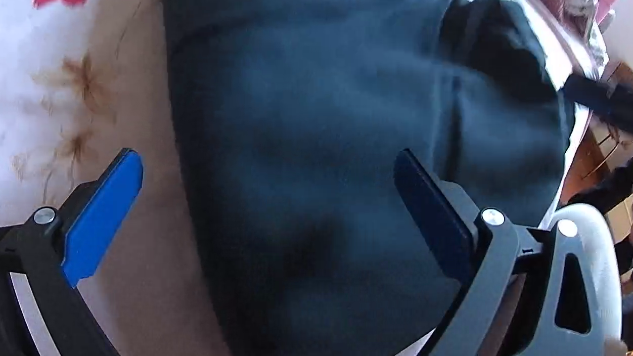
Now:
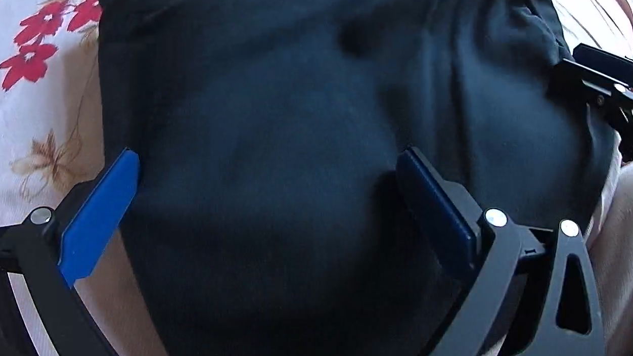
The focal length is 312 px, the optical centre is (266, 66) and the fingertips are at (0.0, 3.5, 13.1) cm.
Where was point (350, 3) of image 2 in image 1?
[373, 10]
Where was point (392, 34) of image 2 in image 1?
[402, 46]
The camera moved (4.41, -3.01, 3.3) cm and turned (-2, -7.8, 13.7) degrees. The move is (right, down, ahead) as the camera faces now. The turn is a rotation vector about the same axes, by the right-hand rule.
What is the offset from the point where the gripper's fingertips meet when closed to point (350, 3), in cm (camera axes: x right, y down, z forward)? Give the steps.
In image 1: (373, 10)
Lens distortion: too large to triangulate
Depth: about 15.7 cm
Right of the camera: about 4.4 cm
Down from the camera: about -3.3 cm
From the fingertips = (right, down, depth) - fingertips = (4.4, -3.3, 15.7) - (0.0, 3.5, 13.1) = (4.4, -6.8, 2.6) cm
Is that point where the fingertips would close? no
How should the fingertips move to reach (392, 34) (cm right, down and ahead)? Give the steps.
In image 1: (402, 46)
Lens distortion: too large to triangulate
Depth: about 14.9 cm
Right of the camera: about 6.4 cm
Down from the camera: about -1.6 cm
From the fingertips = (right, down, depth) - fingertips = (6.4, -1.6, 14.9) - (0.0, 3.5, 13.1) = (6.4, -5.1, 1.8) cm
Is that point where the fingertips would close? no
